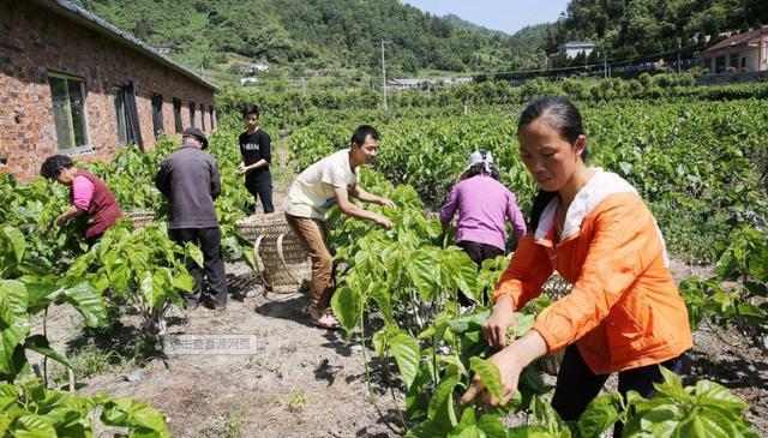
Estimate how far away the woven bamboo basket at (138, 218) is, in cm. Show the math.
Endpoints: (124, 218), (155, 215)
Physical size ≈ 33.0 cm
Size in the image = √((155 - 124)² + (218 - 215)²) = 31 px
Focal length ≈ 560 px
Depth = focal length × physical size / size in the image = 560 × 33.0 / 31 = 596.1 cm
